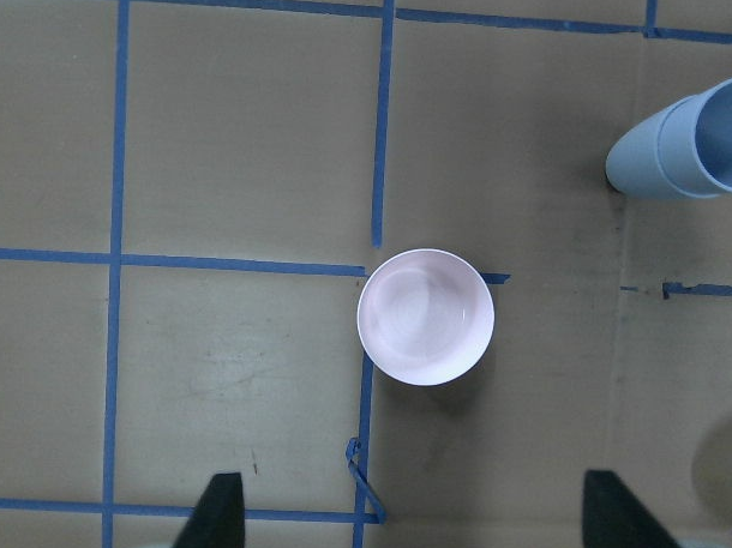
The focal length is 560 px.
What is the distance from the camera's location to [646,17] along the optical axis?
0.511 meters

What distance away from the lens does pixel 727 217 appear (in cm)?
52.4

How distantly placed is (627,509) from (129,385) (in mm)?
492

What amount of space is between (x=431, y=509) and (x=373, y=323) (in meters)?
0.192

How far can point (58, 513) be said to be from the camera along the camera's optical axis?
53.0 cm

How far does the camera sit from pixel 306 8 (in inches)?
19.91

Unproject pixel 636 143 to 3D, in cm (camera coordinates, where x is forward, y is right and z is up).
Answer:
(44.9, 22.0, 10.7)

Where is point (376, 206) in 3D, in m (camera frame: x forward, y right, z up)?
(0.518, 0.010, 0.063)

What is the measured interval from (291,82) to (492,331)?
11.77 inches

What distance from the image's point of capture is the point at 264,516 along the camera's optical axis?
53.4 centimetres

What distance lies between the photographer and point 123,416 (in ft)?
1.723

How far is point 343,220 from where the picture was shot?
20.40 inches

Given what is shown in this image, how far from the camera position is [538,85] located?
0.514 m

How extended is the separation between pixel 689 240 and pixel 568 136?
154mm

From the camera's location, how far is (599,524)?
0.439ft

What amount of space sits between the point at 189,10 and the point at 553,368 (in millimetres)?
475

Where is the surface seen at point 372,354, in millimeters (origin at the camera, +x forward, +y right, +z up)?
(486, 6, -70)

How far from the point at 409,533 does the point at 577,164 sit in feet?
1.272
